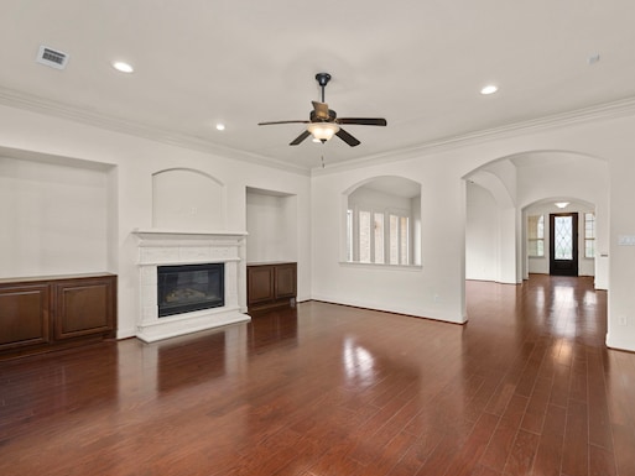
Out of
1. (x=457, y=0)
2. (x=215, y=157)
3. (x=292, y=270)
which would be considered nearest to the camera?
(x=457, y=0)

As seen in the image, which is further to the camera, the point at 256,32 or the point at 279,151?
the point at 279,151

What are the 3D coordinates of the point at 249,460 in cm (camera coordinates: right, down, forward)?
(-42, 139, 208)

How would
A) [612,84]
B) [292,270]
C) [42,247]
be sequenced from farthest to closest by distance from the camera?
1. [292,270]
2. [42,247]
3. [612,84]

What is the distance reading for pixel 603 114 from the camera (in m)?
3.92

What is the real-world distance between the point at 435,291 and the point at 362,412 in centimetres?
340

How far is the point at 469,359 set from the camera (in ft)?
12.1

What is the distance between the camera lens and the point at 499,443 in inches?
84.2

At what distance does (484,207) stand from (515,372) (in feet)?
27.7

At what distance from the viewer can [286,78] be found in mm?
3471

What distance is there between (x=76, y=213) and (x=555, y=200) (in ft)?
38.6

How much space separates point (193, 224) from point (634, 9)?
581cm

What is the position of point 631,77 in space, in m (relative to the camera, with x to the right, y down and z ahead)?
(3.23, -1.65, 3.26)

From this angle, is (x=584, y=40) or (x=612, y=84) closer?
(x=584, y=40)

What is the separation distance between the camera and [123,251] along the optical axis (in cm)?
484

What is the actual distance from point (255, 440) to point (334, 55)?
3.18 meters

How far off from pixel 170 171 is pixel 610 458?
237 inches

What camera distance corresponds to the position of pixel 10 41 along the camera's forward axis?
9.86ft

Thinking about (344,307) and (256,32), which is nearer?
(256,32)

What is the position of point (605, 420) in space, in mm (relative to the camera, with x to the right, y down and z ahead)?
(2162, 1372, 2343)

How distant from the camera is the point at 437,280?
217 inches

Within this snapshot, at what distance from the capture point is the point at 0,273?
4386mm

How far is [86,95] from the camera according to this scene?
4.02 metres
